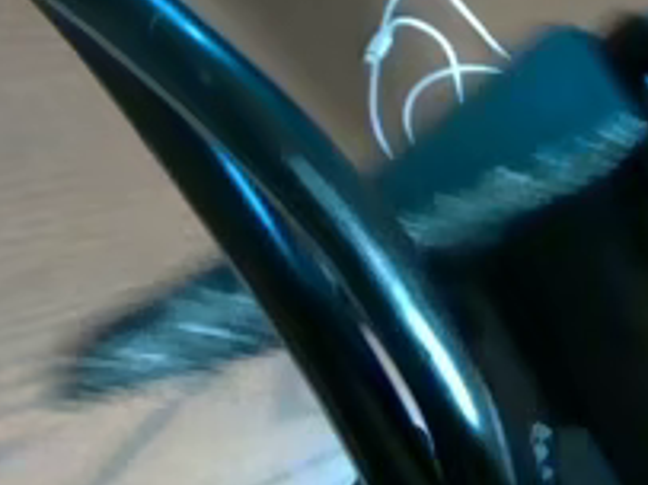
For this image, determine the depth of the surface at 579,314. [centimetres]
around 15.6 centimetres
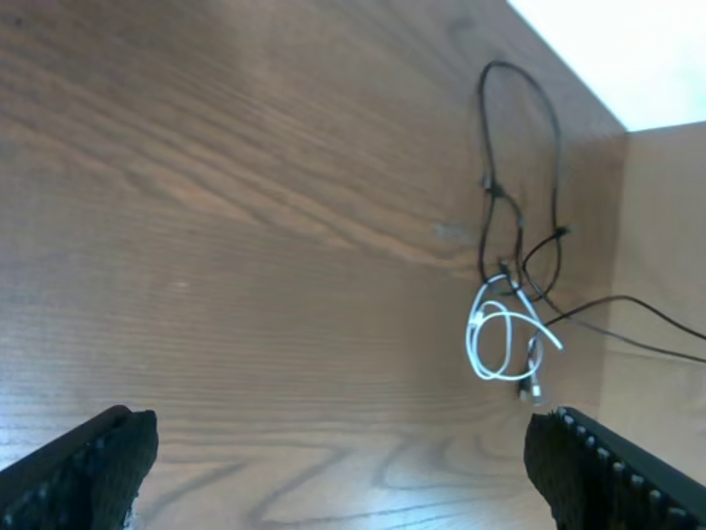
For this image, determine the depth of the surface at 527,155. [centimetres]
around 63.3 centimetres
